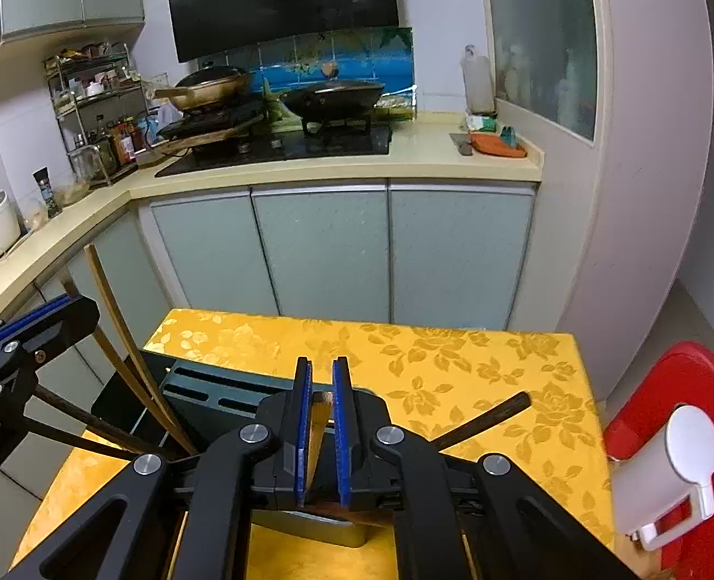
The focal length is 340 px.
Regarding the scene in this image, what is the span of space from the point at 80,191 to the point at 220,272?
652mm

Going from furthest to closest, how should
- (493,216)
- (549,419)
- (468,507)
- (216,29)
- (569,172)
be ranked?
1. (216,29)
2. (493,216)
3. (569,172)
4. (549,419)
5. (468,507)

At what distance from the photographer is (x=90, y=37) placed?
740 mm

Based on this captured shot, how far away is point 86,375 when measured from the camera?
72.7 centimetres

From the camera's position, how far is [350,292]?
1.03 meters

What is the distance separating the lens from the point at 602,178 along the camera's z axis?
45.8cm

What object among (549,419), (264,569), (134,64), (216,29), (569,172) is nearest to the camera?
(264,569)

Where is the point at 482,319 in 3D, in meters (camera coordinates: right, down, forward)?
(0.398, 0.093, 1.031)

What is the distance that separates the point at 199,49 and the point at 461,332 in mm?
1304

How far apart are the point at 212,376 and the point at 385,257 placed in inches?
29.63

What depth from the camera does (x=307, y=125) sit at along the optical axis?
108.0 centimetres

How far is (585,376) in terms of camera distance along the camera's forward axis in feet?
1.24

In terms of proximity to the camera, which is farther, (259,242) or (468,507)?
(259,242)

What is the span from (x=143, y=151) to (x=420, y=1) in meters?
1.19

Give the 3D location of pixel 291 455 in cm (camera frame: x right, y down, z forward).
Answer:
(-1.5, 3.9, 7.2)

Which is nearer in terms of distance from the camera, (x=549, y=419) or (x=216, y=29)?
(x=549, y=419)

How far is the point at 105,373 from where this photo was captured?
0.81m

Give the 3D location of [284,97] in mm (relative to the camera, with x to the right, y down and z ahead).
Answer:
(-199, -567, 872)

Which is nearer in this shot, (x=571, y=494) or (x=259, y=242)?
(x=571, y=494)

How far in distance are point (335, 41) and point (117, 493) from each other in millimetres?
1380

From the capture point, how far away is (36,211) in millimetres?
748

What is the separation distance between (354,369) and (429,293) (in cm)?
61.4

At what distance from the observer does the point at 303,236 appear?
92.5 cm
